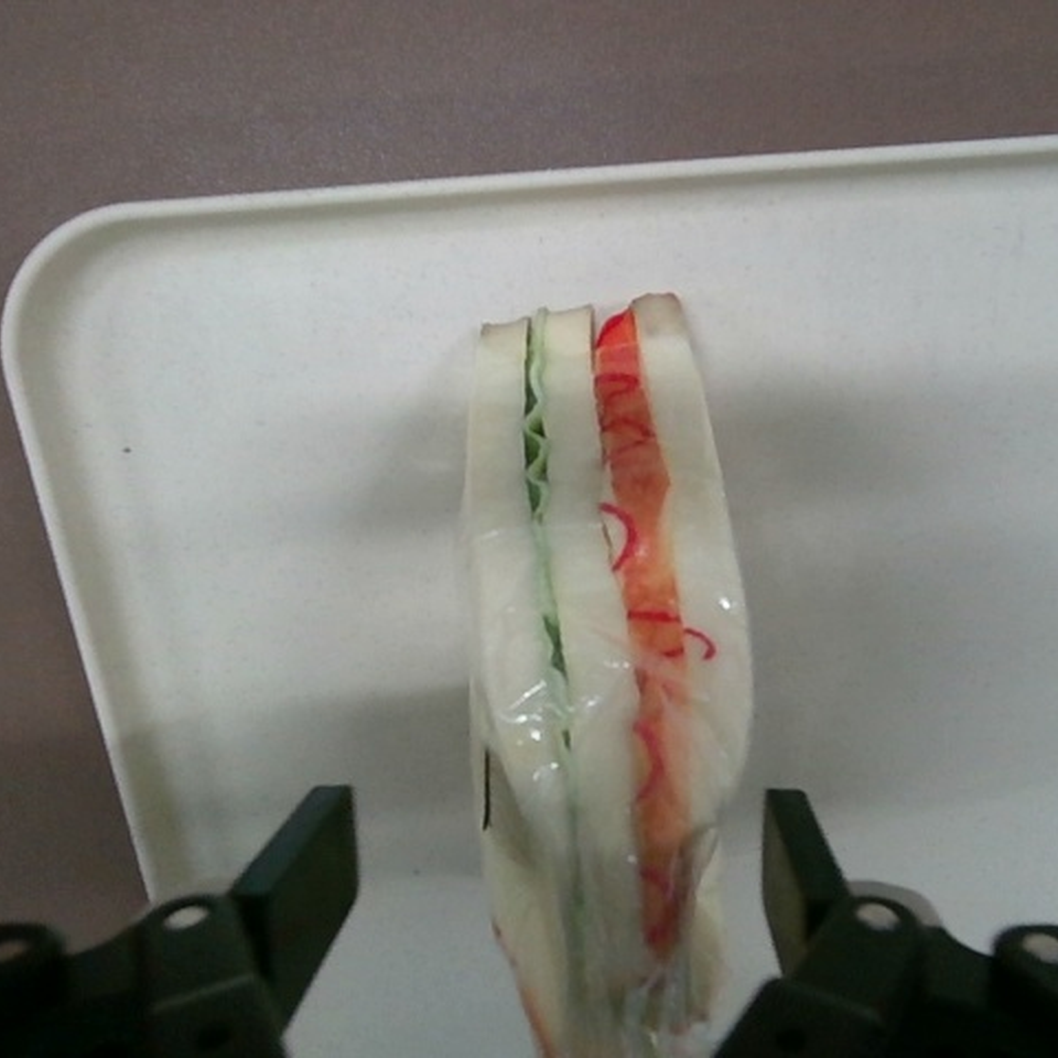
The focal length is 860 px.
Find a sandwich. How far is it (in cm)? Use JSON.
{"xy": [611, 662], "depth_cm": 14.9}
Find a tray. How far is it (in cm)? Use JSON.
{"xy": [1019, 397], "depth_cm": 21.5}
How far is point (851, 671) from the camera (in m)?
0.232
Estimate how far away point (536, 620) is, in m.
0.155
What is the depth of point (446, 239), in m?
0.194
